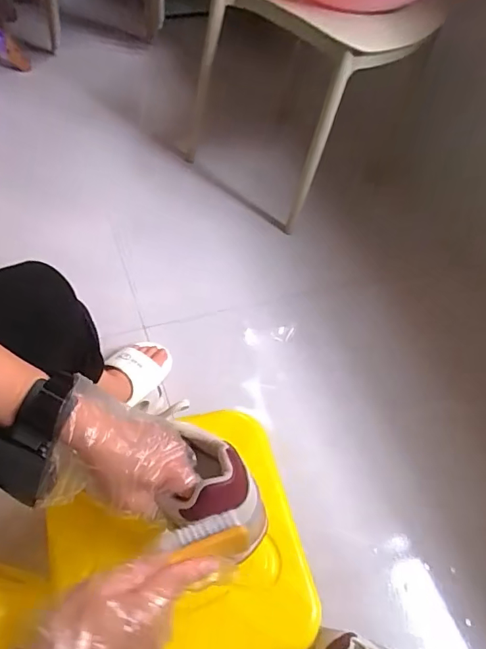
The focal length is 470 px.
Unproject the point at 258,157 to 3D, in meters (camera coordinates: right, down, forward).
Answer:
(0.033, -0.448, 1.325)

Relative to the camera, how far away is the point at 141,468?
34.9 centimetres

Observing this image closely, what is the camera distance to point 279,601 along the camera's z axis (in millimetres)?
455

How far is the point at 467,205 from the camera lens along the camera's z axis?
1.421m

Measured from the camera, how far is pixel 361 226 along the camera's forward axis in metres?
1.525

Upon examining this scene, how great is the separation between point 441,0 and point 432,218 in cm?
59.4

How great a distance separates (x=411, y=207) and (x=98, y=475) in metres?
1.315

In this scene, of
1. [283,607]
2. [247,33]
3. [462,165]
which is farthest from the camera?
[462,165]

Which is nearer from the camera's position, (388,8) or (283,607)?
(283,607)

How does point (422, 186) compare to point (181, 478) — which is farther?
point (422, 186)

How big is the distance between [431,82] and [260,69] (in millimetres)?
376

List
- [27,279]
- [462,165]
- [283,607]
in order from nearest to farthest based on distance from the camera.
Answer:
1. [283,607]
2. [27,279]
3. [462,165]

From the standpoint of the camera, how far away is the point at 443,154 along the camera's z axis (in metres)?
1.313

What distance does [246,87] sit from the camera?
1189mm

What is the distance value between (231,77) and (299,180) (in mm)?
308

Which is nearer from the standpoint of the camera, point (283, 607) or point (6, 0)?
point (283, 607)

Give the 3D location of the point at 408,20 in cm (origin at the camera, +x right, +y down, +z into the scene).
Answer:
(30.1, -56.5, 96.5)

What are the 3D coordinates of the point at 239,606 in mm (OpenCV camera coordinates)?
(-5, 274, 441)

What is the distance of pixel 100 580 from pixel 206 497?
0.107m

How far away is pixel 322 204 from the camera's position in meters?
1.521

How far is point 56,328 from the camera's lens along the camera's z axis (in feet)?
1.779

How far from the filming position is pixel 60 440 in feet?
1.071

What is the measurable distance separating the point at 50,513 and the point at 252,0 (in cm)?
99.6
